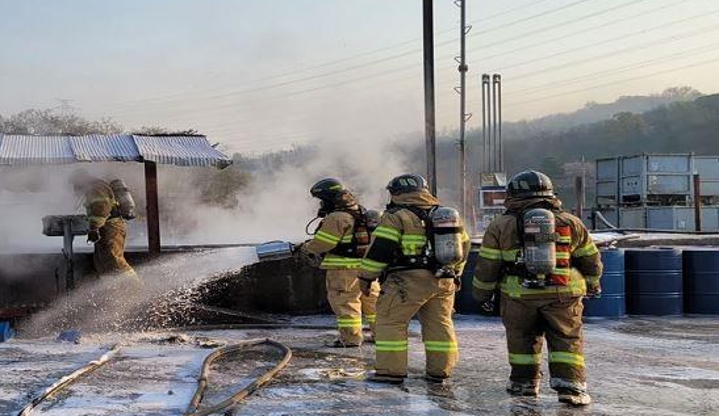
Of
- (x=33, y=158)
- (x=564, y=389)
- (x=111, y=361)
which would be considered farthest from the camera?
(x=33, y=158)

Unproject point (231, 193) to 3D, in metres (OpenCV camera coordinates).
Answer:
(-3.80, -0.43, 22.75)

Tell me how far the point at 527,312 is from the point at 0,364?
4.90 m

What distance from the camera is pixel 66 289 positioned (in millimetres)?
9994

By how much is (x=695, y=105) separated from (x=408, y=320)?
8231 cm

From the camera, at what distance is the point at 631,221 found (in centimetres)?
2360

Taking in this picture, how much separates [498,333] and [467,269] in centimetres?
152

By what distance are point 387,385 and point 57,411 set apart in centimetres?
257

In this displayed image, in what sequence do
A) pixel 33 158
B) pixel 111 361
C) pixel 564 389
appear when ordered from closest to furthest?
pixel 564 389 → pixel 111 361 → pixel 33 158

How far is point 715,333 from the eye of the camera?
9624 mm

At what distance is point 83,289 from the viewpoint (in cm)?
996

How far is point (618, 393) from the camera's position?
6198mm

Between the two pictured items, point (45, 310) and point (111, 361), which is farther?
point (45, 310)

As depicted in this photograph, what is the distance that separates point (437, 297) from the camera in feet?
21.1

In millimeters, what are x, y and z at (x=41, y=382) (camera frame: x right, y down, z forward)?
(-2651, 1459, 6245)

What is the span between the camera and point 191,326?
33.8 feet

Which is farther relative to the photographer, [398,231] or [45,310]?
[45,310]

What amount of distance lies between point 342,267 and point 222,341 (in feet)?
6.20

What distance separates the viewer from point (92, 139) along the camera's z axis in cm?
986

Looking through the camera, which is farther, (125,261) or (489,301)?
(125,261)

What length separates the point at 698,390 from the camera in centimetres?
636

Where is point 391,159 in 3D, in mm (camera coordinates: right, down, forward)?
(1154, -1808, 28946)

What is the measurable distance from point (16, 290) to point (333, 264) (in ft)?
16.0
